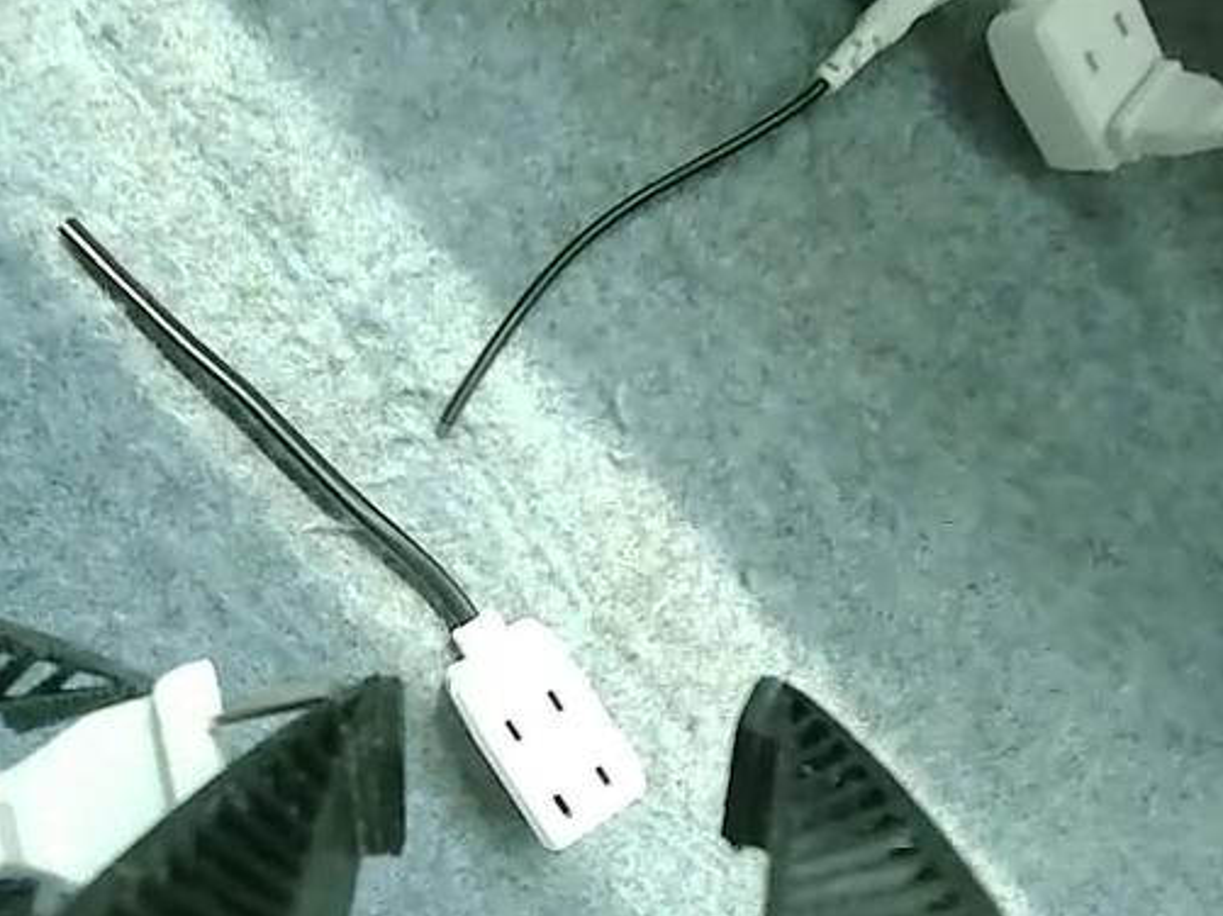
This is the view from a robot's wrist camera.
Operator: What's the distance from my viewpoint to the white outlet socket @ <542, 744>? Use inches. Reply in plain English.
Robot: From where the picture was taken, the white outlet socket @ <542, 744> is about 10.0 in away.
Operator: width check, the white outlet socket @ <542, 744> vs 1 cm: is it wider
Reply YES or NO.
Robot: YES
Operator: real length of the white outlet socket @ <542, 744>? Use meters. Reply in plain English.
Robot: End to end, the white outlet socket @ <542, 744> spans about 0.056 m.
